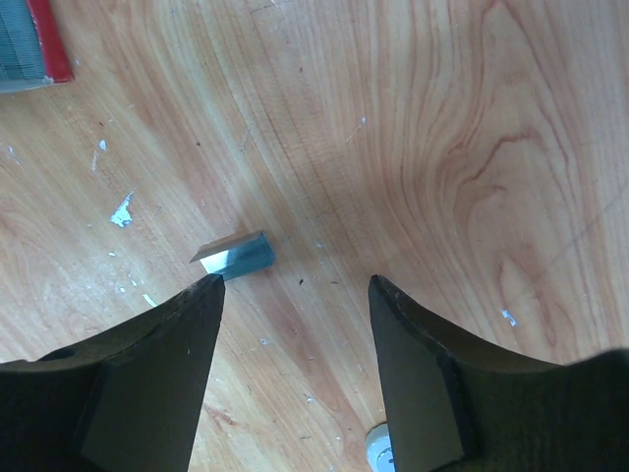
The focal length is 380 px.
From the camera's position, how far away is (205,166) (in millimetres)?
140

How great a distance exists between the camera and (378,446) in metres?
0.183

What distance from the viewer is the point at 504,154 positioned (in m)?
0.124

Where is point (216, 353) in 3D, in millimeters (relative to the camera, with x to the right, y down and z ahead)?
(-45, 57, 180)

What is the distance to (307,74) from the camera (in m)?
0.122

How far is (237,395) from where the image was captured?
19.1 cm

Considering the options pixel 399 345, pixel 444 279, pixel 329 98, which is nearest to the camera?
pixel 399 345

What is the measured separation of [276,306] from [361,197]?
61mm

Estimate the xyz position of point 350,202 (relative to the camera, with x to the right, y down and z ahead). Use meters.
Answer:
(0.014, -0.011, 0.139)

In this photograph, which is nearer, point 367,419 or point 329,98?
point 329,98

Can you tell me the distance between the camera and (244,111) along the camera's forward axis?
13.0 cm

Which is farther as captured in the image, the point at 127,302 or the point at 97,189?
the point at 127,302

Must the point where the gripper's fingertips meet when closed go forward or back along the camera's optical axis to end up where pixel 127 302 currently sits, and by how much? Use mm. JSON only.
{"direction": "forward", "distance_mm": 25}

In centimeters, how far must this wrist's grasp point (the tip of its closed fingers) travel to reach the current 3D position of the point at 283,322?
2.7

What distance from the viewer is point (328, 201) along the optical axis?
5.50 inches

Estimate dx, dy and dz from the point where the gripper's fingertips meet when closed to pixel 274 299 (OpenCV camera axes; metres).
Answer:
(-0.009, 0.008, 0.013)

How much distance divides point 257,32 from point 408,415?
0.386 feet

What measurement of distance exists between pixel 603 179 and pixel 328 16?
0.102 metres

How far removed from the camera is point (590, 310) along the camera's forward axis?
0.473 feet

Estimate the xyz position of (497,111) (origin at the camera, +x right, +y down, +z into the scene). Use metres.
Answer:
(0.058, -0.038, 0.119)

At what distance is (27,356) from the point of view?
20.0 cm

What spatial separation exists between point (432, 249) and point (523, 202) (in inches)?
1.35

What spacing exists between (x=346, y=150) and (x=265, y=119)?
0.097ft

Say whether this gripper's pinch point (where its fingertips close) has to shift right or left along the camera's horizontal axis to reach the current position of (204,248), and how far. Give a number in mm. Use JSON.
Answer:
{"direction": "left", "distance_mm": 37}

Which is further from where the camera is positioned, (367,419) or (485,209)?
(367,419)

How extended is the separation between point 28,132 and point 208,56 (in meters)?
0.079

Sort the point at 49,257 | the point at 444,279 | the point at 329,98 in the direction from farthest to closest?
the point at 49,257 > the point at 444,279 > the point at 329,98
